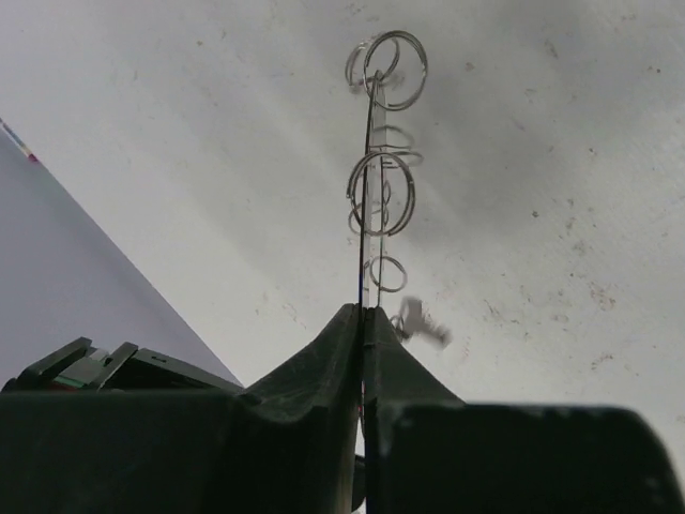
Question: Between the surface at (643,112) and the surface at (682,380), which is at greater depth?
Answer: The surface at (682,380) is further away.

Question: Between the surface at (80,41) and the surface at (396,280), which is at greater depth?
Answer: The surface at (80,41) is further away.

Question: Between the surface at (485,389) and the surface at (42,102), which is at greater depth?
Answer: The surface at (42,102) is further away.

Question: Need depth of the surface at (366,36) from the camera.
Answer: Its depth is about 11.1 inches.

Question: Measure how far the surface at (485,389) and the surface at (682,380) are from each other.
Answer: About 5.6 inches apart.

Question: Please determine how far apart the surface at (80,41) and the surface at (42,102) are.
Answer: 5.7 inches

